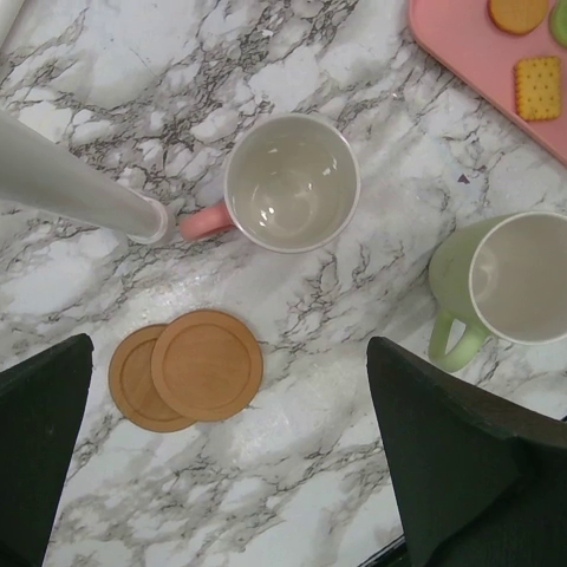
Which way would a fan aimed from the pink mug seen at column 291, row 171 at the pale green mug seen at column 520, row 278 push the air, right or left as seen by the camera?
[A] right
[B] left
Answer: A
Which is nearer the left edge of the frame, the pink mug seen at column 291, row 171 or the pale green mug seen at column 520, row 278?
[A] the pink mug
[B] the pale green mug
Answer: A
